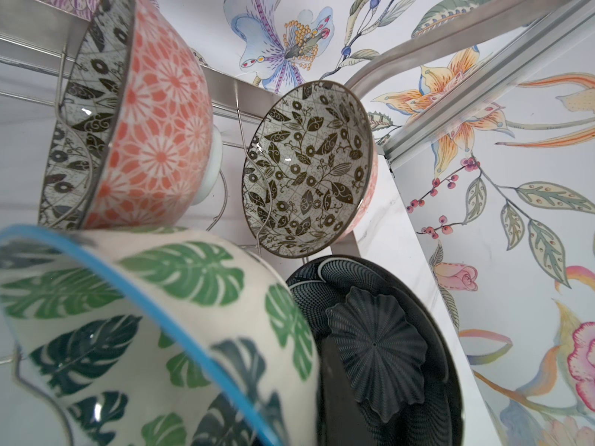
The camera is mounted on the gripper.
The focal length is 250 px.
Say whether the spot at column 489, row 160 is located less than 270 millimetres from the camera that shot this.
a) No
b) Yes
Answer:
a
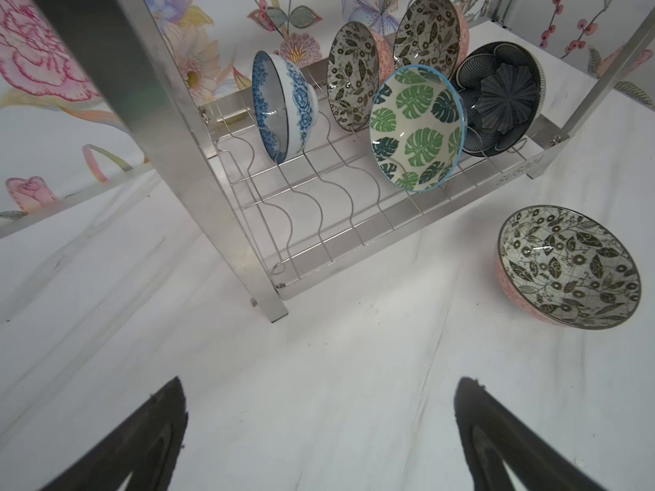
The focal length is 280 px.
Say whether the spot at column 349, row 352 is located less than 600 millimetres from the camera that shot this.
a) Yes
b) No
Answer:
a
